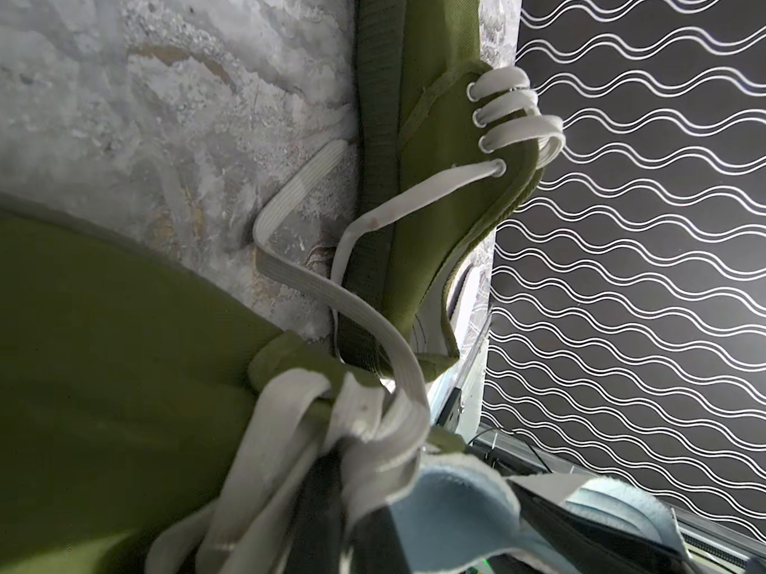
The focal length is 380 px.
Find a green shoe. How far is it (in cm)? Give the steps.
Position in the image: (449, 112)
Edges: (364, 156), (540, 173)
Apparent size = sqrt((540 - 364)**2 + (173 - 156)**2) = 177 px
True size ~ 8.7 cm
Distance from the camera = focal length * true size / apparent size = 380 * 8.7 / 177 = 18.7 cm
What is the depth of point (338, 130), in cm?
19.8
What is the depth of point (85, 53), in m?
0.10
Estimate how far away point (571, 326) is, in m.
0.65
